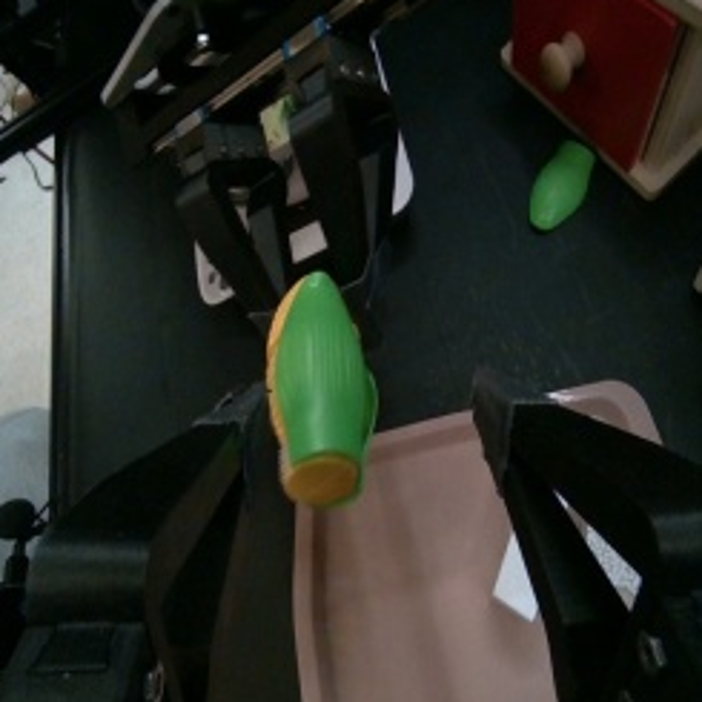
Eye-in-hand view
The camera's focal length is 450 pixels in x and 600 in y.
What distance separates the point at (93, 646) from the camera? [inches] 2.7 inches.
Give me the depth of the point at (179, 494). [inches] 3.4 inches.
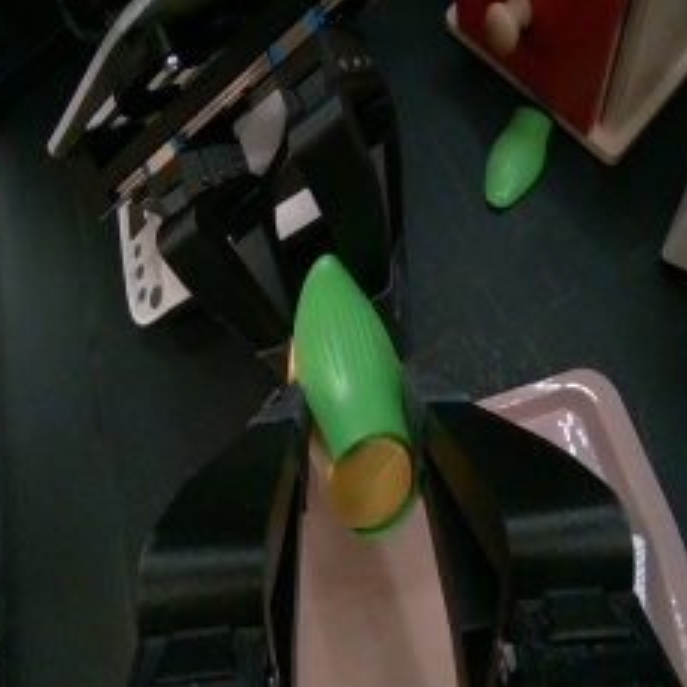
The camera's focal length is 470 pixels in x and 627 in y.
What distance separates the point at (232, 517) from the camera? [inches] 3.1 inches.
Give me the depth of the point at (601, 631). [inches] 2.8 inches.
